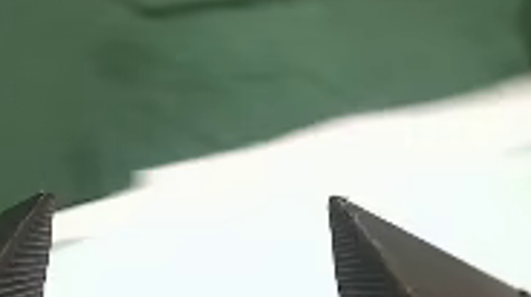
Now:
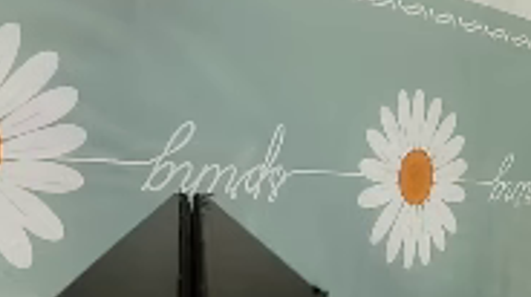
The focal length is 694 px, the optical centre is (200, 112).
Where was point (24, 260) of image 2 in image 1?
out of view
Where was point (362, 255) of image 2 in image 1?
out of view
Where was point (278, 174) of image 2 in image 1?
out of view
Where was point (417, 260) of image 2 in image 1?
out of view
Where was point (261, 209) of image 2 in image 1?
out of view
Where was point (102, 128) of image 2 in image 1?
out of view
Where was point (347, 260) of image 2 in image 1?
out of view
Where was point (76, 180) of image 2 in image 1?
out of view
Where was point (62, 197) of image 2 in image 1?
out of view
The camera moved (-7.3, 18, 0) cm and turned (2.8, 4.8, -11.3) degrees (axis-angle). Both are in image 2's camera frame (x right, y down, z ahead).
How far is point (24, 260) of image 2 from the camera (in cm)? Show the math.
Match in image 1: out of view, so can't triangulate
Estimated depth ≈ 31.1 cm
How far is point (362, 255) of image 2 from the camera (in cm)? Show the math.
Match in image 1: out of view, so can't triangulate
Estimated depth ≈ 44.8 cm
